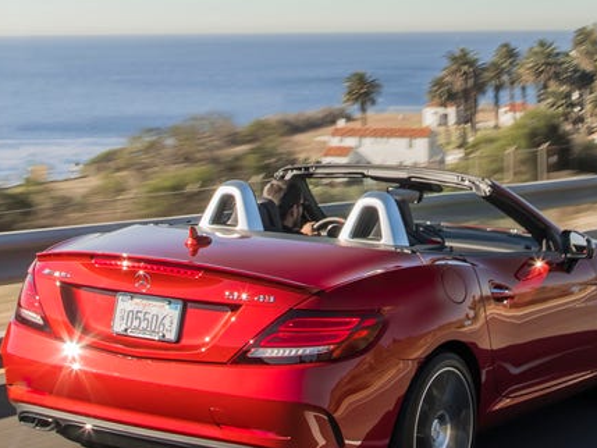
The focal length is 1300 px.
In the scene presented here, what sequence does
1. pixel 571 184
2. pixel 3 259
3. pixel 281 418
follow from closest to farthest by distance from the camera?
pixel 281 418, pixel 3 259, pixel 571 184

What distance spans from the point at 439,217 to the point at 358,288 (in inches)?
358

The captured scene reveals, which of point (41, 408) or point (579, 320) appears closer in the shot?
point (41, 408)

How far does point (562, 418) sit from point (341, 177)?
1.89m

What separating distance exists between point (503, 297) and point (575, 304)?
795mm

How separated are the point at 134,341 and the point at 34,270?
71 centimetres

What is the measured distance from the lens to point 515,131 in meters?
32.3

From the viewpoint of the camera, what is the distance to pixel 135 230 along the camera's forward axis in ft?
19.1

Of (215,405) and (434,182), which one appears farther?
(434,182)

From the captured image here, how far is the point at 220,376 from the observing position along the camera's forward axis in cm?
484

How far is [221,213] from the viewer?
6039 millimetres

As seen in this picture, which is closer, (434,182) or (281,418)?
(281,418)

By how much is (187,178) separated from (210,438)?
45.5 feet

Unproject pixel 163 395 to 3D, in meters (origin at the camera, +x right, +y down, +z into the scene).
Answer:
(-0.50, 0.64, 4.92)

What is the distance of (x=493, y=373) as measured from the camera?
5701mm

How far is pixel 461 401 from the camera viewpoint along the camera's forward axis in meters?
5.51

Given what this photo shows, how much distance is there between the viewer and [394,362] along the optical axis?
500 cm

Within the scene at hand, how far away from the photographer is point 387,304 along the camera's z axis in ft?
16.5

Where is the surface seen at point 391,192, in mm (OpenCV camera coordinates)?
(410, -138, 5727)

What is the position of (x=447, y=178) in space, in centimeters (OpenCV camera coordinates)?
(70, -21, 611)

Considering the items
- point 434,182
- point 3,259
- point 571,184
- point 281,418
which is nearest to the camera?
point 281,418

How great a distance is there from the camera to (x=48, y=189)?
684 inches

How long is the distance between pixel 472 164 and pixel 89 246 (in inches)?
704
